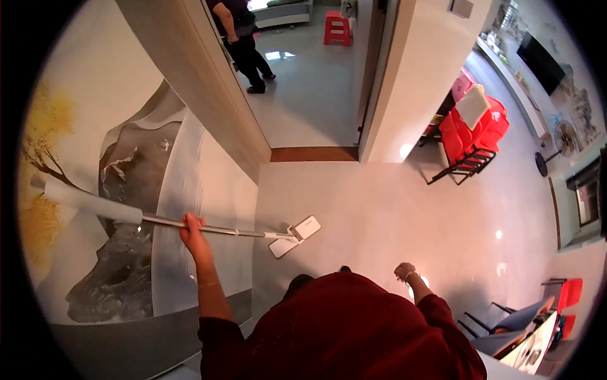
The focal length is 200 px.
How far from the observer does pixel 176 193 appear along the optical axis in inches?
23.57

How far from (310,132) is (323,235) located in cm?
90.8

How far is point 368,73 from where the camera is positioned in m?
0.901

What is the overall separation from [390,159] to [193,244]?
1575mm

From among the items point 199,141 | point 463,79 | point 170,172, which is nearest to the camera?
point 170,172

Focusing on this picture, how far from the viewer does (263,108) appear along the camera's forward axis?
6.219 feet

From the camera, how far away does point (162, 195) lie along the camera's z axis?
0.527 meters

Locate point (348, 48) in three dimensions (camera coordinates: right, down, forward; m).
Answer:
(0.413, -1.793, 1.939)

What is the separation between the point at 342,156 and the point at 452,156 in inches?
35.65

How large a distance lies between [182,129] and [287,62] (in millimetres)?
2055

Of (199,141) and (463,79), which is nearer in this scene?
(199,141)

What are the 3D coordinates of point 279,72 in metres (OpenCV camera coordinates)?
(-0.441, -1.467, 2.041)

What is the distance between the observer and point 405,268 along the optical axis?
1.941ft

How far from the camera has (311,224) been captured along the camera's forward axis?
145.1cm

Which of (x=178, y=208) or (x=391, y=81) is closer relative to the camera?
(x=178, y=208)

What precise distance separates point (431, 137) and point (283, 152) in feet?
4.382

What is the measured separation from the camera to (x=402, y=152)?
1474mm

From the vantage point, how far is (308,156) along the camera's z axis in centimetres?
165.0

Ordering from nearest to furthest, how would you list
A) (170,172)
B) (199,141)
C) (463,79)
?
(170,172), (199,141), (463,79)

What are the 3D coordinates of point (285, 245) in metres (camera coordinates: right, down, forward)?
(-0.217, 0.389, 1.397)

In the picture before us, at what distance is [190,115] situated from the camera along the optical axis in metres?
0.642

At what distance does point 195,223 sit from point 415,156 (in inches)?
67.59

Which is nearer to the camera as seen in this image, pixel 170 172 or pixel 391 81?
pixel 170 172
